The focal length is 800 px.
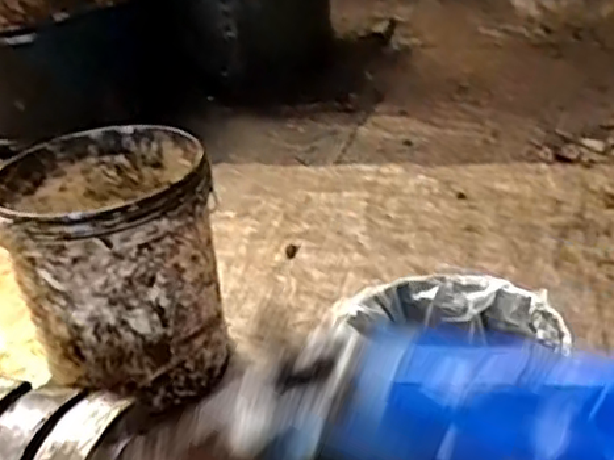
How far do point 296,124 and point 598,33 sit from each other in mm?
723

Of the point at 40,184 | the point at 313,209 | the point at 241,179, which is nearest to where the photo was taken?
the point at 40,184

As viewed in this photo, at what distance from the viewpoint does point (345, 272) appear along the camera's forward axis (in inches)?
53.57

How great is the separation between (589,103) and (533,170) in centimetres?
21.0

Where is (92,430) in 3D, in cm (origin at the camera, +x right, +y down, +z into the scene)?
(-23.7, 22.2, 89.1)

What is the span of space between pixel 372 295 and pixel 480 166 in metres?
0.577

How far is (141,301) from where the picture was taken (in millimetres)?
1038

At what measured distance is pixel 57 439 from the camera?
0.884 meters

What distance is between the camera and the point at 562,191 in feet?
4.543

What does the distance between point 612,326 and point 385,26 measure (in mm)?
1243

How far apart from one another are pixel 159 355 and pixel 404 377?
76.1 cm

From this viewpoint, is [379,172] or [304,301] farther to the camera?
[379,172]

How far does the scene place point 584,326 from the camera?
1175 millimetres

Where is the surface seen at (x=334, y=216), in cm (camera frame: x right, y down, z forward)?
(5.2, -2.6, 149.7)

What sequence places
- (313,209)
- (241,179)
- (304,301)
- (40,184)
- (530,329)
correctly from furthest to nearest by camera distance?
(241,179)
(313,209)
(304,301)
(40,184)
(530,329)

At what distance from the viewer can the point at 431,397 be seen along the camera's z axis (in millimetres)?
355

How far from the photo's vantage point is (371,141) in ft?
5.531

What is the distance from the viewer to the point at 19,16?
1.716 meters

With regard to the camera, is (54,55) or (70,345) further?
(54,55)

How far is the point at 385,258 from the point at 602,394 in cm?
105.9

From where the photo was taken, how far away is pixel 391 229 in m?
1.437

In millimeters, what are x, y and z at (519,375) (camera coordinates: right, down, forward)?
(91, 62, 337)
